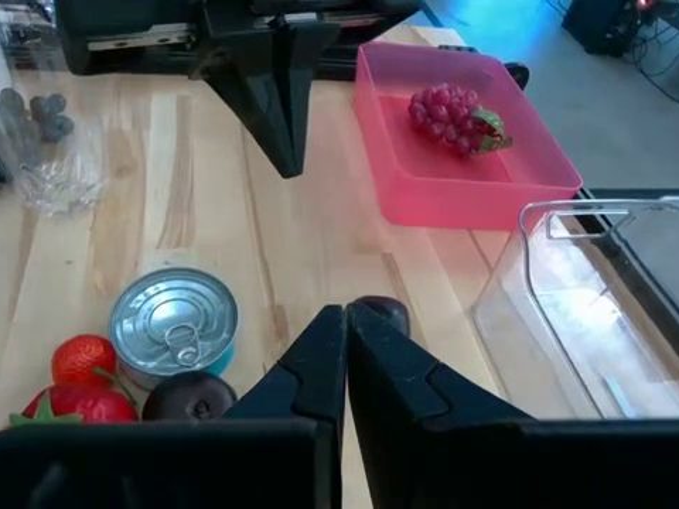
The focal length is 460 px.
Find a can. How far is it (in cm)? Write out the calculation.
Position in the image: (173, 324)
Endpoints: (111, 339), (237, 311)
Size in pixels = √((237 - 111)² + (339 - 311)²) = 129 px
True size ≈ 8.3 cm
Distance from the camera = focal length · true size / size in pixels = 460 · 8.3 / 129 = 29.6 cm
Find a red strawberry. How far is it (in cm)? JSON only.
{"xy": [65, 403], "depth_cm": 23.9}
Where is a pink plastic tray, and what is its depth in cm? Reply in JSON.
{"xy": [440, 190], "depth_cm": 41.3}
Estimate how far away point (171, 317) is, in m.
0.317
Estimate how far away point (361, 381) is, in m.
0.085
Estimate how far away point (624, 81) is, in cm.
281.0
